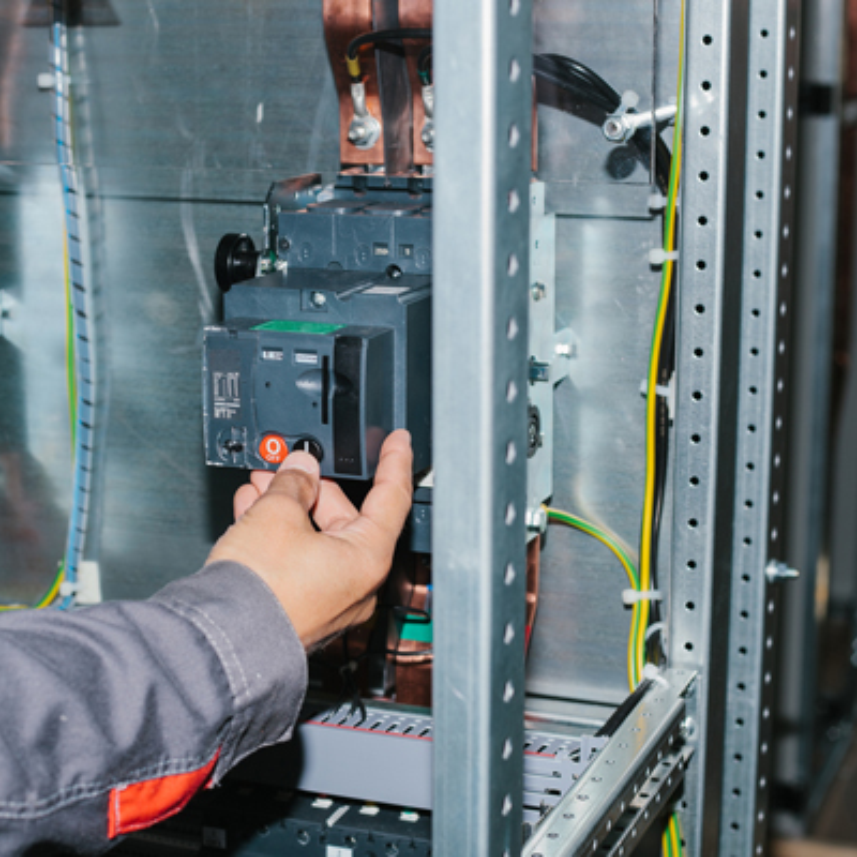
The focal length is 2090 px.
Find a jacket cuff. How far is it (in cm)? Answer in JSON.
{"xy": [245, 654], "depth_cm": 118.3}
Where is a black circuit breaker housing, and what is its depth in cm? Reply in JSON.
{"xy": [326, 335], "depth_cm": 143.8}
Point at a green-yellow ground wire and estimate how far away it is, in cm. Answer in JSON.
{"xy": [622, 562], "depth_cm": 171.1}
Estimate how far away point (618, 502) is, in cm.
170.2
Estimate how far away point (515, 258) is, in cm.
116.1
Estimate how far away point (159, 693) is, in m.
1.16
